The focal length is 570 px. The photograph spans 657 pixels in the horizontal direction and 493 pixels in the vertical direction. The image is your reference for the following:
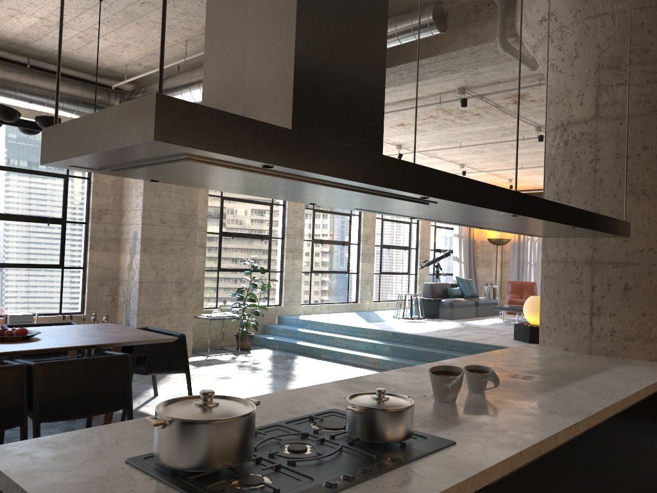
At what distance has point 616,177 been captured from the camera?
3.66m

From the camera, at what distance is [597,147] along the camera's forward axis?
3.74m

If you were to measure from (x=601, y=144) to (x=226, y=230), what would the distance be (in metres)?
6.96

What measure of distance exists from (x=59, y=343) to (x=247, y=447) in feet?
11.9

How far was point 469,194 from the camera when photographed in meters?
1.94

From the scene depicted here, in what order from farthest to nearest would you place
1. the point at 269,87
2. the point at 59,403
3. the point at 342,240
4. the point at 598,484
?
the point at 342,240 > the point at 59,403 > the point at 598,484 > the point at 269,87

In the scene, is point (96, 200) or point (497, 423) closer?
point (497, 423)

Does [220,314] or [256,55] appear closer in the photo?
[256,55]

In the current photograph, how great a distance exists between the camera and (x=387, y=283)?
13106mm

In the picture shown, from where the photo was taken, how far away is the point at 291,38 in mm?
1437

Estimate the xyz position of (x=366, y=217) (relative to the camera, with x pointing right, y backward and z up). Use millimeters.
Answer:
(833, -12410, 623)

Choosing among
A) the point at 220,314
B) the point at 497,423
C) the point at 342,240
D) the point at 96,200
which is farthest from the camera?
the point at 342,240

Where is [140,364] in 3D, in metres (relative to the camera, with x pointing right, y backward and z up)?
(-1.81, -5.47, -1.13)

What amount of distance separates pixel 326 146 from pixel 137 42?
5.60 meters

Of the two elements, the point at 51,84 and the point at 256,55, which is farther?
the point at 51,84

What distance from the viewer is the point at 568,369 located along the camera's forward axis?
3128 millimetres

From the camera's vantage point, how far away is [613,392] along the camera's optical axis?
8.43 ft

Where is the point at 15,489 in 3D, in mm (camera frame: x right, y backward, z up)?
(-721, -1311, -559)

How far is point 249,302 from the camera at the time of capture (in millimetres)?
10113

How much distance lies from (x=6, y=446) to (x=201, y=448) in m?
0.60

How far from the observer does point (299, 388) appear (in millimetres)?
2395

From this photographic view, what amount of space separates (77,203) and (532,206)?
23.0 feet

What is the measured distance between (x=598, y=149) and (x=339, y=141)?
282 cm
